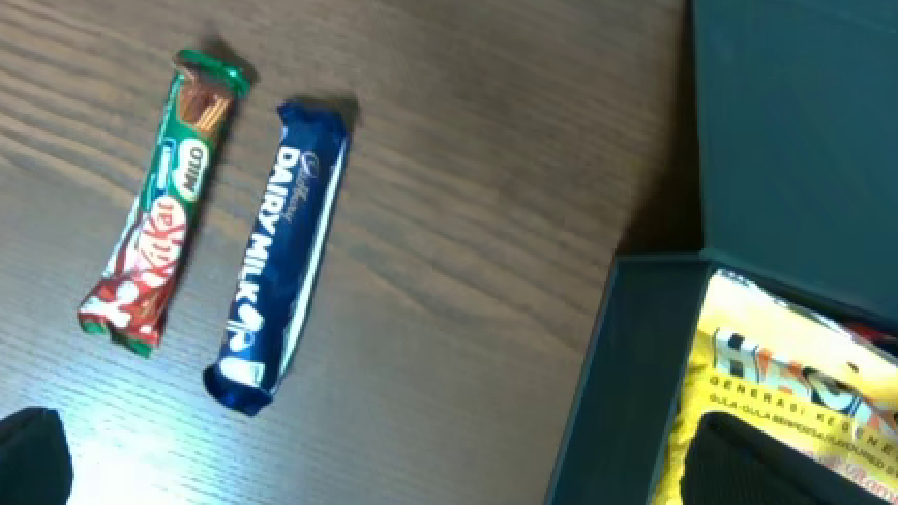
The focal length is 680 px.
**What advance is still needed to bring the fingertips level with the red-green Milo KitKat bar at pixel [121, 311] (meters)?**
0.18

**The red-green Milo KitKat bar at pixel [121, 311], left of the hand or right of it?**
left

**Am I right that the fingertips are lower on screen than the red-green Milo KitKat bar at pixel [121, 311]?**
yes

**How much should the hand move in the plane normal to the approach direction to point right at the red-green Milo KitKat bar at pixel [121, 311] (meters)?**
0.11 left, then 0.10 down

